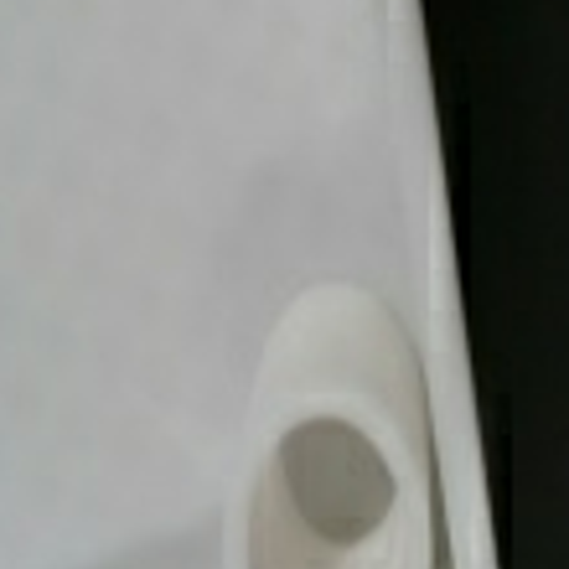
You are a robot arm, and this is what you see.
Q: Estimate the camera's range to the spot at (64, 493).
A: 16 centimetres
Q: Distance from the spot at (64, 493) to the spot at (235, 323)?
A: 4 centimetres
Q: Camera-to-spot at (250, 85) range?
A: 14 centimetres
